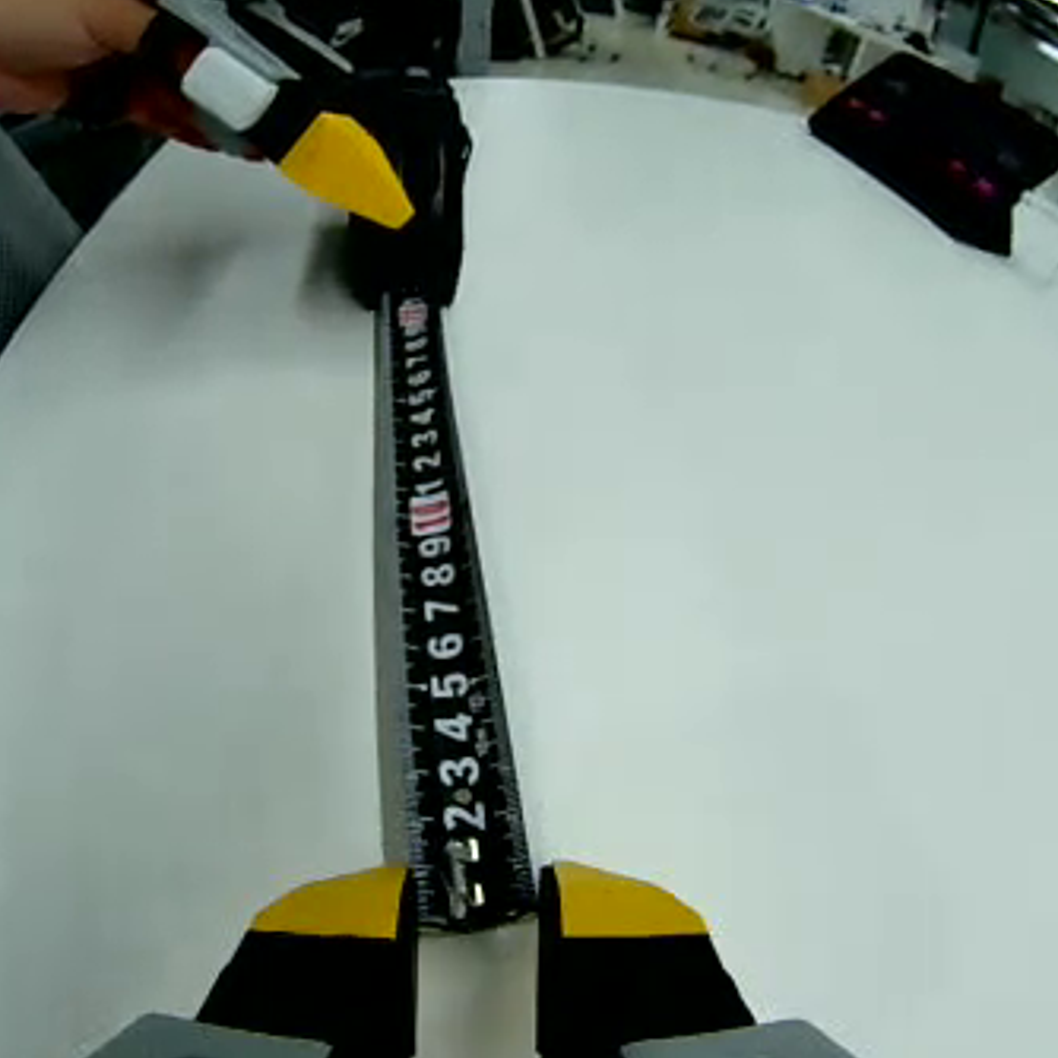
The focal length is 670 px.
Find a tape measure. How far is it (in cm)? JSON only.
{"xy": [448, 717], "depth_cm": 14.3}
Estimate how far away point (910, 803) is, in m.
0.134
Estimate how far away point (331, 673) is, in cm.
15.5
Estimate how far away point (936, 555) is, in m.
0.178
